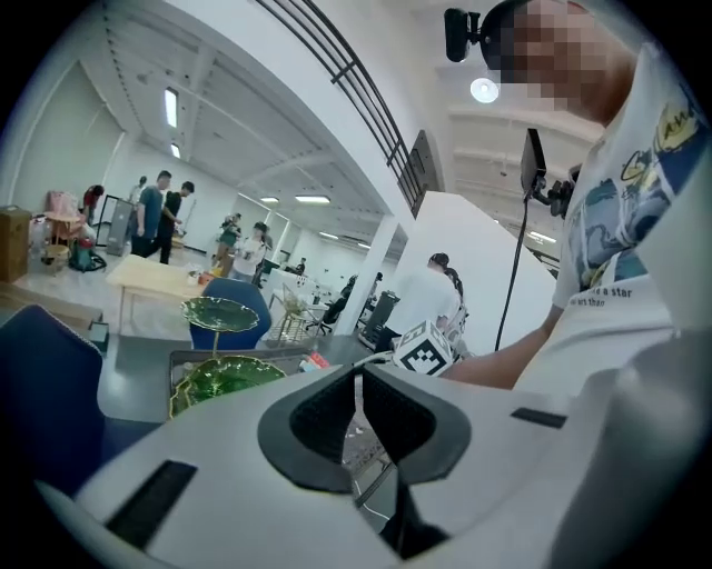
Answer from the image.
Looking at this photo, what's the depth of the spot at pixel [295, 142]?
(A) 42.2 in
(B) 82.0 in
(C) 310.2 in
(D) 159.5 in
(B)

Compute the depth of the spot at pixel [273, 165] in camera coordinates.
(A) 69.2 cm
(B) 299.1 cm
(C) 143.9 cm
(B)

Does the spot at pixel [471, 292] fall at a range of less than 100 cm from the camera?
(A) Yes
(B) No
(B)

